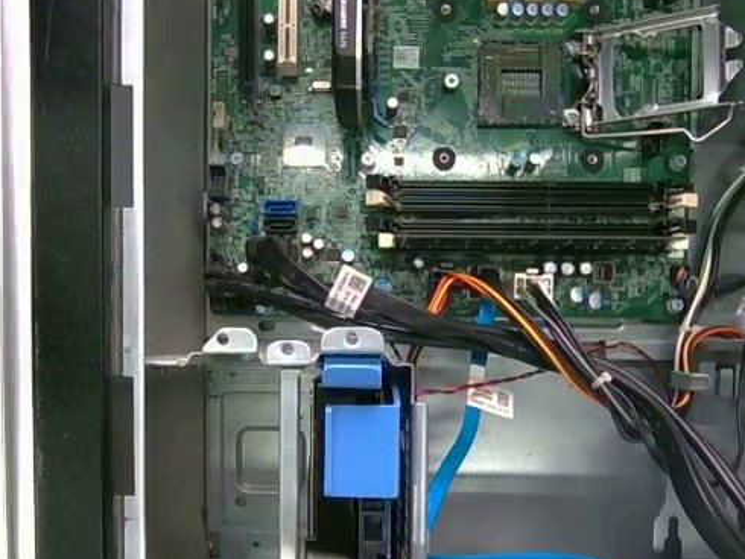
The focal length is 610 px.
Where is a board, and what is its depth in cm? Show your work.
Position in the image: (280, 142)
Edges: (210, 150), (689, 158)
Span in the image = √((689 − 210)² + (158 − 150)²) = 479 px
Real span ≈ 24.4 cm
Depth = focal length × real span ÷ span in the image = 610 × 24.4 ÷ 479 = 31.1 cm
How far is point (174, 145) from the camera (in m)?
0.251
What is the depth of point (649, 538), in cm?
32.8
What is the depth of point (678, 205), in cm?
28.9
